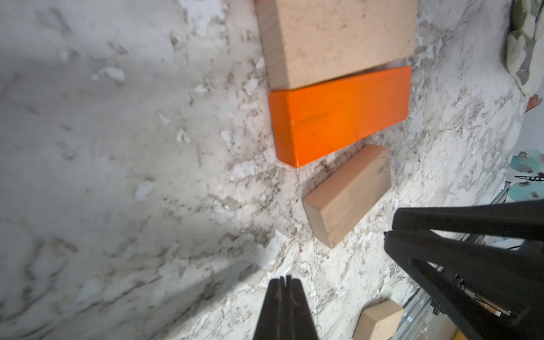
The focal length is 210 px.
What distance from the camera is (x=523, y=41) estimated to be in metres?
0.234

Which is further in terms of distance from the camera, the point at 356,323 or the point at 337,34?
the point at 356,323

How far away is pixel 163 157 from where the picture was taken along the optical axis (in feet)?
0.234

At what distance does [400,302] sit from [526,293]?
0.686 ft

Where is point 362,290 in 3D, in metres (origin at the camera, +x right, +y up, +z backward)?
(0.079, -0.098, -0.178)

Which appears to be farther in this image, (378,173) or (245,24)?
(378,173)

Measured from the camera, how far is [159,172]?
0.072m

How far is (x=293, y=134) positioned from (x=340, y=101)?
1.12 inches

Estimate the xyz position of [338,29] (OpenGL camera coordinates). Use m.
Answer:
(0.026, 0.052, -0.081)

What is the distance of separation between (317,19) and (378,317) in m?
0.220

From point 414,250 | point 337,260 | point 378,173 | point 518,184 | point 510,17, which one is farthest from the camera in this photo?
point 518,184

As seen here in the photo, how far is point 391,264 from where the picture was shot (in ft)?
0.655

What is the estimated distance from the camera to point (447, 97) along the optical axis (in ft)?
0.602

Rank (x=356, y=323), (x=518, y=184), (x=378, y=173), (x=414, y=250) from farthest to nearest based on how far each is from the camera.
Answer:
1. (x=518, y=184)
2. (x=356, y=323)
3. (x=378, y=173)
4. (x=414, y=250)

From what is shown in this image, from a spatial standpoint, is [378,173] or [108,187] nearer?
[108,187]

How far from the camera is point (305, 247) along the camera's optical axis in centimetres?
12.3

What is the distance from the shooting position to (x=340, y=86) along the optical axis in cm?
8.9

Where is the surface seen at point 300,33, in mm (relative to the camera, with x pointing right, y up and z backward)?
(10, 44, -72)

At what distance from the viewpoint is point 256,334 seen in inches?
2.51

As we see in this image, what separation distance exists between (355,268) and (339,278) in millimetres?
19

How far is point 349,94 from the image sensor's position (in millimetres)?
92

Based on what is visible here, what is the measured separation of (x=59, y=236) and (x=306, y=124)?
0.085 metres

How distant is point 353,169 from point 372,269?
113 mm
